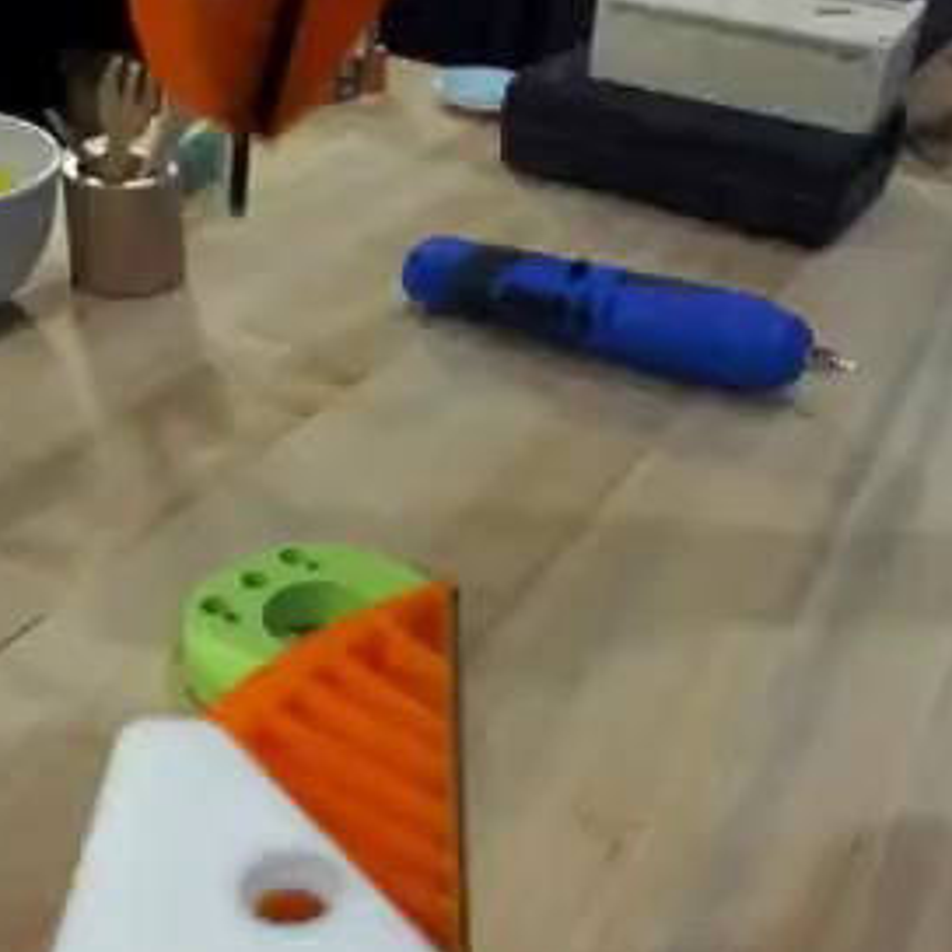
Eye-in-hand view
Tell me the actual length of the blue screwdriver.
23.0 cm
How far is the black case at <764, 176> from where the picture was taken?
76.8 cm
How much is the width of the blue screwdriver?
4.3 cm
